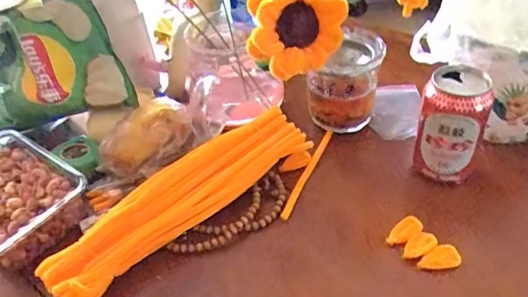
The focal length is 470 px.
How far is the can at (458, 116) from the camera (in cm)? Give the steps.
Opposite edges: (468, 65), (432, 179)
Physical span ~ 12.5 cm
Span in the image = sqrt((468 - 432)**2 + (179 - 65)**2) = 120 px
Distance = focal length * physical span / span in the image = 470 * 12.5 / 120 = 49.0 cm
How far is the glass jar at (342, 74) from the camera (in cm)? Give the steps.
Opposite edges: (346, 27), (346, 133)
Physical span ~ 13.2 cm
Span in the image = 133 - 27 = 106 px
Distance = focal length * physical span / span in the image = 470 * 13.2 / 106 = 58.5 cm
